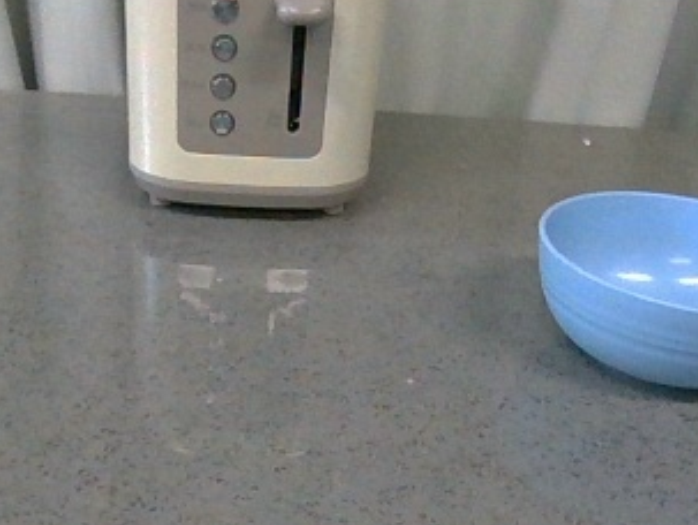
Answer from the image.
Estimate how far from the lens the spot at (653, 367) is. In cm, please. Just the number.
40.6
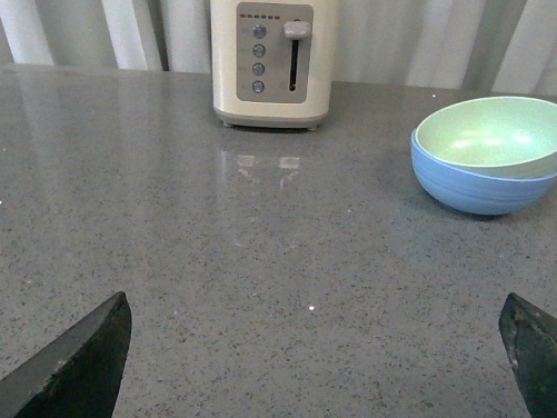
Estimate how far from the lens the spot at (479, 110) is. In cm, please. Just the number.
46.0
